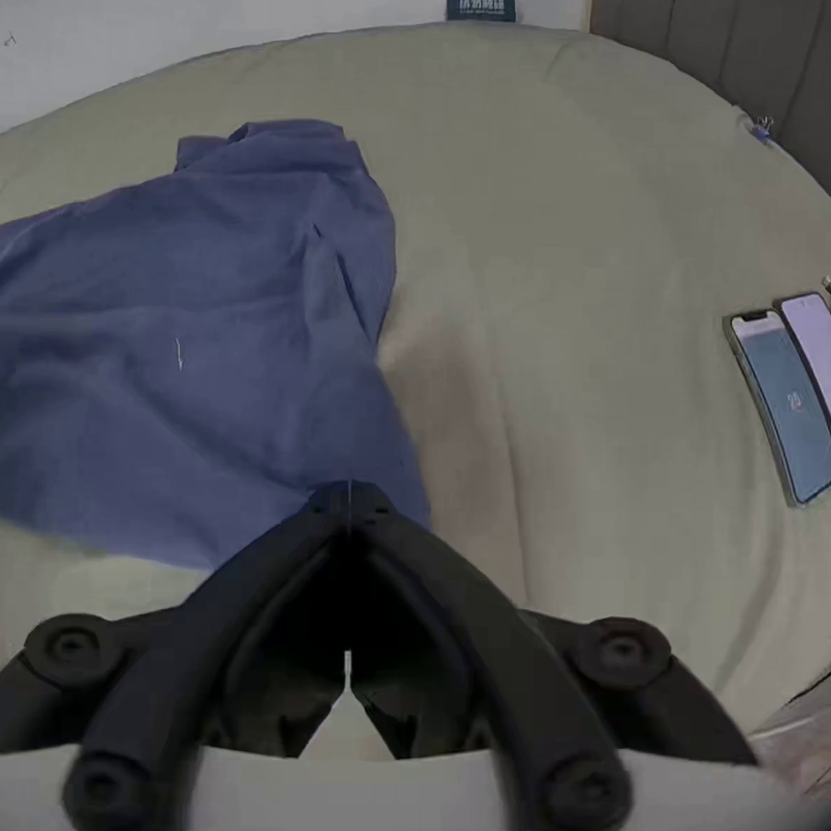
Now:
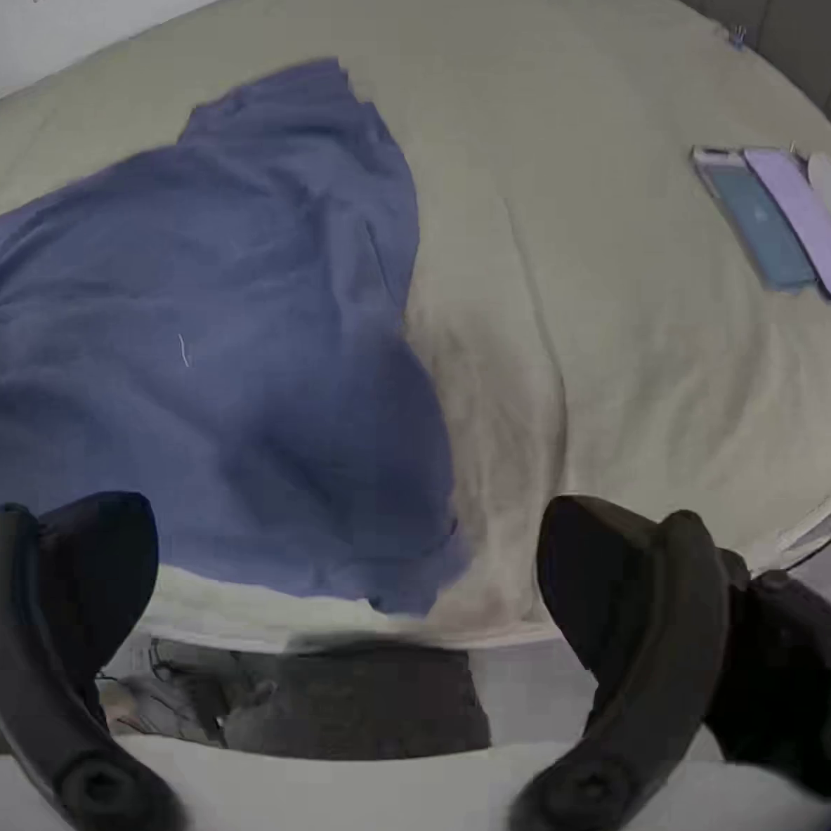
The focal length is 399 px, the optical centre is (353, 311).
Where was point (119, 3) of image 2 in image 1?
[91, 55]
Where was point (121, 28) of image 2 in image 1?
[93, 81]
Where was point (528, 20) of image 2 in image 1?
[538, 113]
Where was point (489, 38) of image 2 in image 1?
[494, 145]
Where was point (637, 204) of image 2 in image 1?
[672, 429]
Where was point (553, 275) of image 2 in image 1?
[561, 561]
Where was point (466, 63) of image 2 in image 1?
[467, 189]
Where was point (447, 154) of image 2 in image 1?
[441, 362]
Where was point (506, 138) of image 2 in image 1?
[519, 330]
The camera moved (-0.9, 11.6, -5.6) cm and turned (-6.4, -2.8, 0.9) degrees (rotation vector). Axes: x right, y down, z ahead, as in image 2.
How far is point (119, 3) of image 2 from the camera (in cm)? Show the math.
In image 1: (91, 55)
Lens distortion: too large to triangulate
Depth ≈ 78.8 cm
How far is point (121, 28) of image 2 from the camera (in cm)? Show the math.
In image 1: (93, 81)
Lens distortion: too large to triangulate
Depth ≈ 85.0 cm
